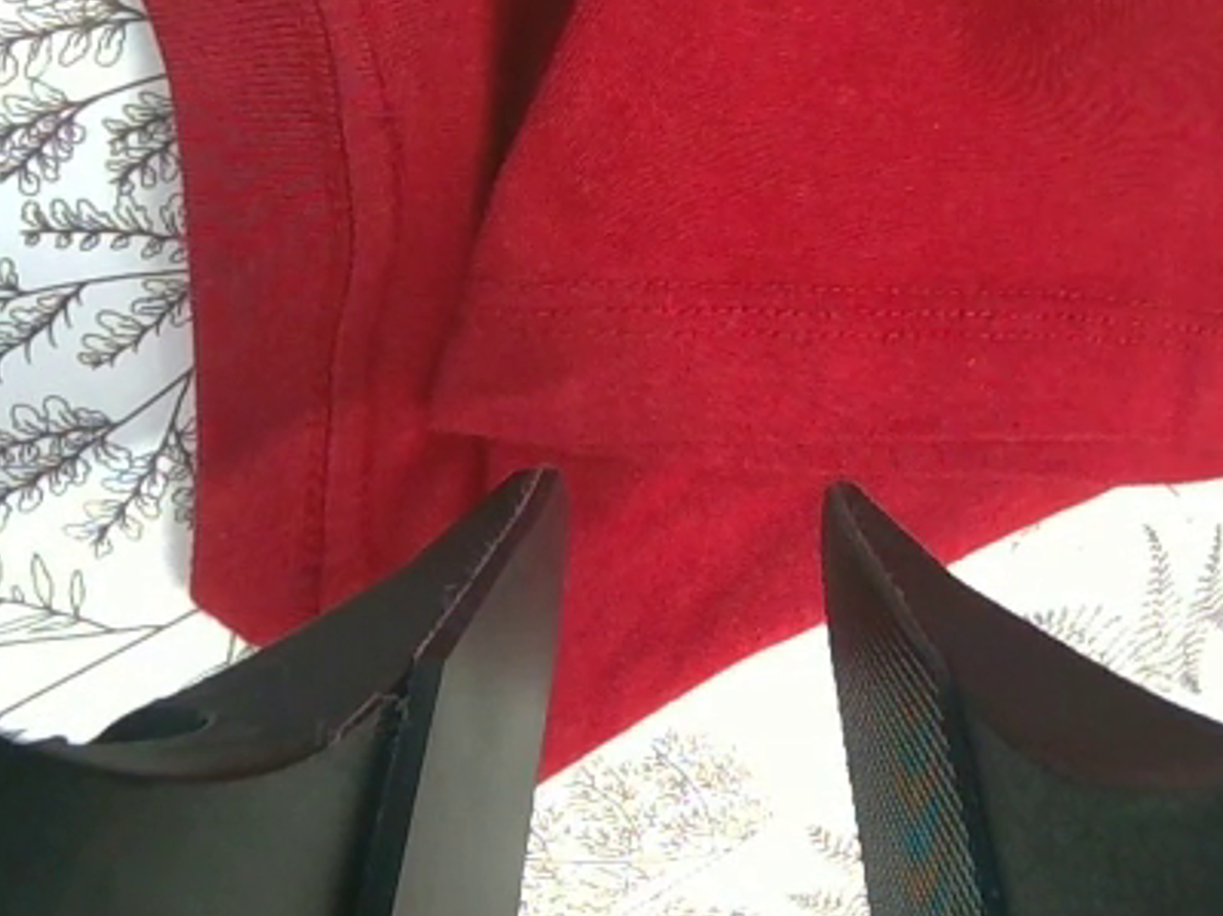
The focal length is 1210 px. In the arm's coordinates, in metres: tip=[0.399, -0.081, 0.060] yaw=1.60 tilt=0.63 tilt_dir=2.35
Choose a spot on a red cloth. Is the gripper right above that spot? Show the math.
Red cloth: pixel (957, 62)
Going straight down, the gripper lands at: (598, 411)
Offset right in the image ≈ 0.053 m
Offset up in the image ≈ 0.044 m
Image right, in the arm's axes = (cos(yaw), sin(yaw)) = (cos(1.60), sin(1.60)) = (-0.029, 1.000)
Image up, in the arm's axes = (-sin(yaw), cos(yaw)) = (-1.000, -0.029)
Move = offset right × image right + offset up × image up = 0.053 × (-0.029, 1.000) + 0.044 × (-1.000, -0.029) = (-0.046, 0.052) m
Goal = tip + move = (0.399, -0.081) + (-0.046, 0.052) = (0.353, -0.029) m
Length of the move = √((-0.046)² + 0.052²) = 0.069 m
Lined up (within 0.02 m)? 0.069 ≥ 0.02, so no
